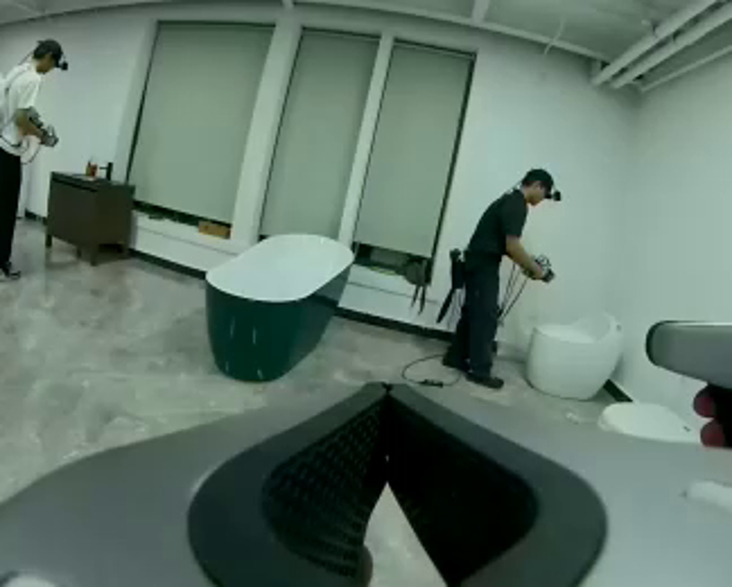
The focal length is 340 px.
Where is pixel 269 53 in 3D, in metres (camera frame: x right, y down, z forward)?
(-0.927, -2.173, 2.597)

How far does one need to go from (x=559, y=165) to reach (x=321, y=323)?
2331 mm

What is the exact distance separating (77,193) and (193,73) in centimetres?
164.9

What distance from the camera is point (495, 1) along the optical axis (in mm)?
2012

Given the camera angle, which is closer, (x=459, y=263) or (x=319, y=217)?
(x=459, y=263)

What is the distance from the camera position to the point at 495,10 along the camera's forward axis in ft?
6.928

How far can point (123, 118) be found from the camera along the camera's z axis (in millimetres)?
2887

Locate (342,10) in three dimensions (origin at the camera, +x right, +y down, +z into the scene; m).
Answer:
(-0.254, -2.554, 2.441)

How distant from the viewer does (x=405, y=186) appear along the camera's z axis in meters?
2.882

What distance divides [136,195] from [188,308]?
1.804 meters

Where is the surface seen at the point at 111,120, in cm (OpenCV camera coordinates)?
(-278.4, -172.6, 290.6)

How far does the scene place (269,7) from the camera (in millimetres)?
2500

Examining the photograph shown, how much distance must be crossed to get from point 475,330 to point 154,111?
12.393ft

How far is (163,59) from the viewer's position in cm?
285.3

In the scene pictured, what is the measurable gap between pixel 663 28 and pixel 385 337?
2.994 meters

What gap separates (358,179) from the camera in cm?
283.1

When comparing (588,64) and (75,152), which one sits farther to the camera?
(75,152)

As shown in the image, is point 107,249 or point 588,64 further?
point 107,249

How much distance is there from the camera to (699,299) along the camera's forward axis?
5.233 feet

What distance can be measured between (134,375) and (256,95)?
2.629 meters

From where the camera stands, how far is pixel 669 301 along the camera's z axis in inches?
73.52
